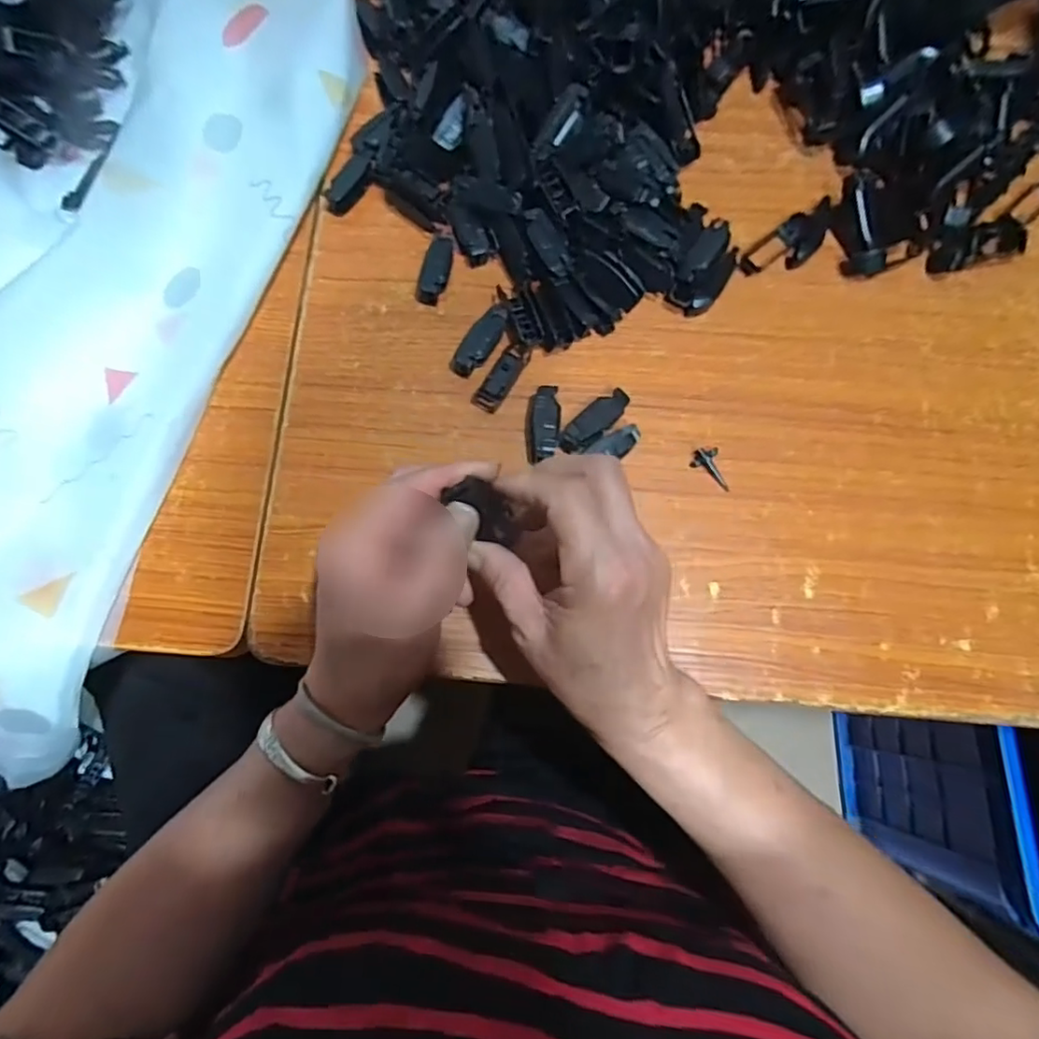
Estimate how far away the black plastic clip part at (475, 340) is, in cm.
39.5
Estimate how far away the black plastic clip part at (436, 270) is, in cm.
40.6
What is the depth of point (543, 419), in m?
0.369
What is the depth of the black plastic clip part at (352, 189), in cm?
42.9
